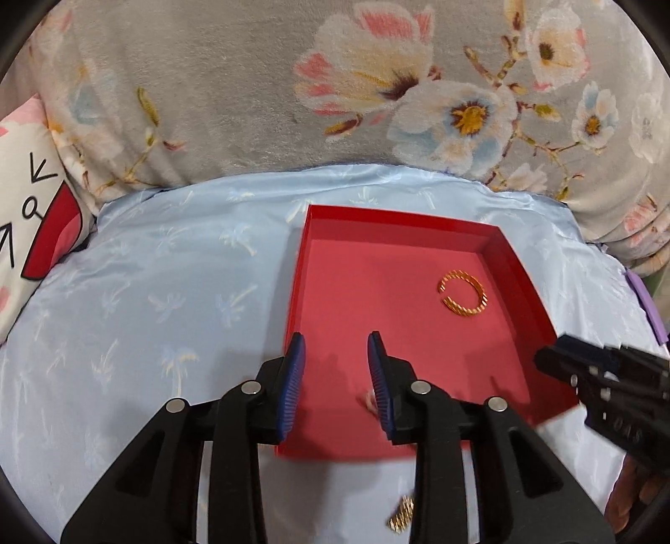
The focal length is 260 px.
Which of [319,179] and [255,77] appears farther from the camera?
[319,179]

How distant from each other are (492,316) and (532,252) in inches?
6.38

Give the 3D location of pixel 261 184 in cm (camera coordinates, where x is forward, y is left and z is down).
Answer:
(34.5, 10.5, -12.5)

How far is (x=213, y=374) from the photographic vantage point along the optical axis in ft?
0.606

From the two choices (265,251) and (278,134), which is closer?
(265,251)

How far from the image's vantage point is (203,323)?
219mm

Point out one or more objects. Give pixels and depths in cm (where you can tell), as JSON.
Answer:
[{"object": "grey floral blanket", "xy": [251, 83], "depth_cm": 25.7}, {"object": "light blue satin cloth", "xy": [167, 272], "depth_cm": 25.0}, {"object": "shallow red tray", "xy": [518, 268], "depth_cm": 24.0}, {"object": "gold open bangle", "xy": [462, 293]}]

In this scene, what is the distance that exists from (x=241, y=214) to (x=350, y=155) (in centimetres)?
19.2

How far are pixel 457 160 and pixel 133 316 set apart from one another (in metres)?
0.518

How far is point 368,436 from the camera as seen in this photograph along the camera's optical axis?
162mm

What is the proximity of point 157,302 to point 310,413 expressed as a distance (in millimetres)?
192

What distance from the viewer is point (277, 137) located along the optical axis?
33.4 cm

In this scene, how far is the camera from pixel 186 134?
29.4 centimetres

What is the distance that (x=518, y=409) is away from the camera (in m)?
0.171

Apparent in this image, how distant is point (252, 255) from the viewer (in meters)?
0.279

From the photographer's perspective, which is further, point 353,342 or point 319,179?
point 319,179

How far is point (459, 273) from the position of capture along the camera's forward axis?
28.0cm

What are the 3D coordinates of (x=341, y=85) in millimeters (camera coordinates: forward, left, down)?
(276, -9, -245)
